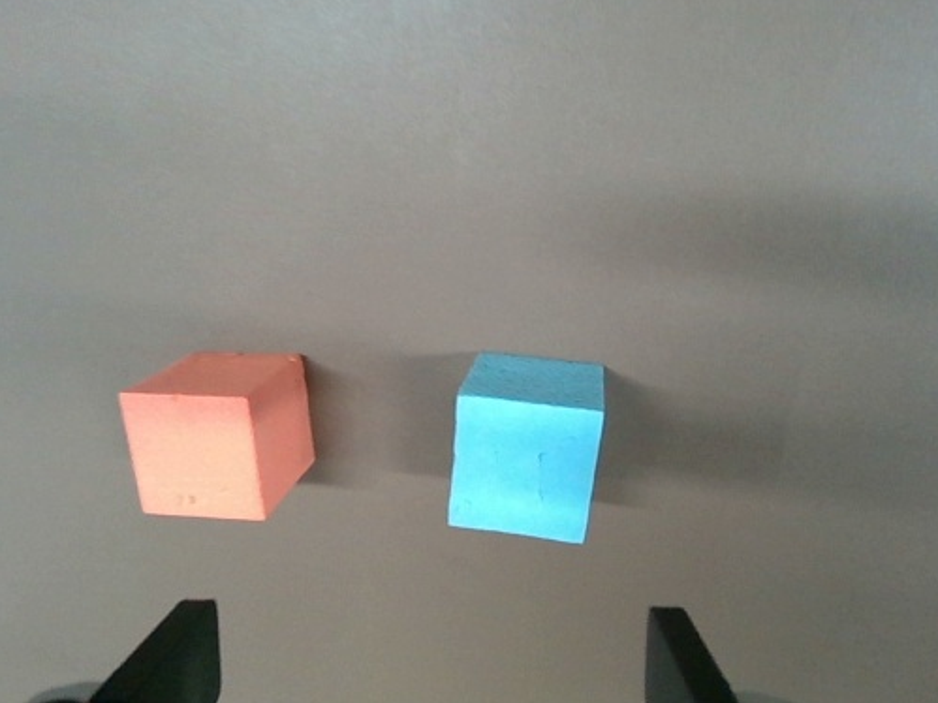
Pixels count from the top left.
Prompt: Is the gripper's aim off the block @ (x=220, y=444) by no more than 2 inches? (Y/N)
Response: N

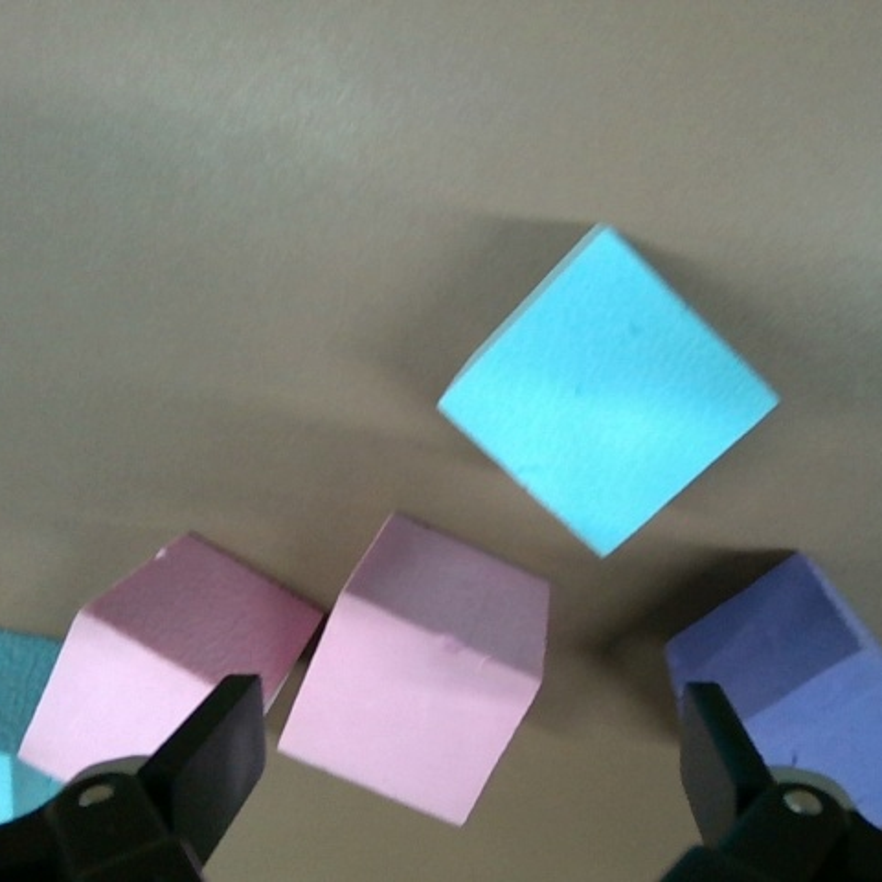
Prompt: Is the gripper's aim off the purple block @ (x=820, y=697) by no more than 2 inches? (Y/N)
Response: N

